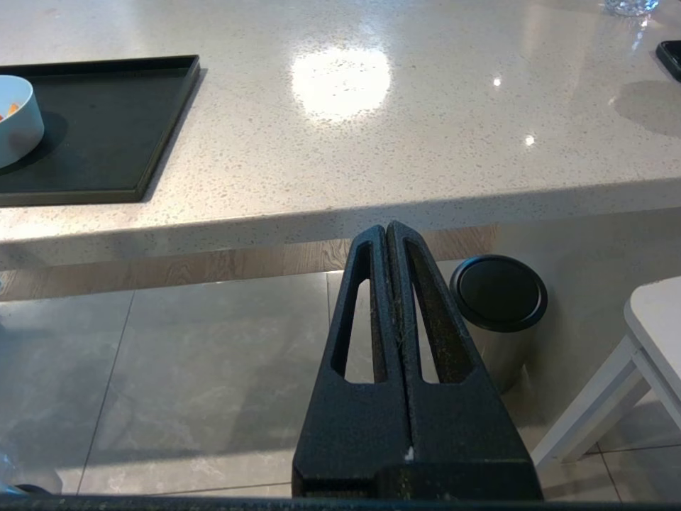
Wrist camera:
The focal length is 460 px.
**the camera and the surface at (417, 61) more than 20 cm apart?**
yes

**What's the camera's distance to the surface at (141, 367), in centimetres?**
120.2 cm

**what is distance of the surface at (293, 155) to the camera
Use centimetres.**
44.0 cm

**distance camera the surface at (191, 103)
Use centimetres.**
51.5 cm

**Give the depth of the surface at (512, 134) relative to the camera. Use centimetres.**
44.1 cm

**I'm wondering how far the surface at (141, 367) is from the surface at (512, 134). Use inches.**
43.6 in

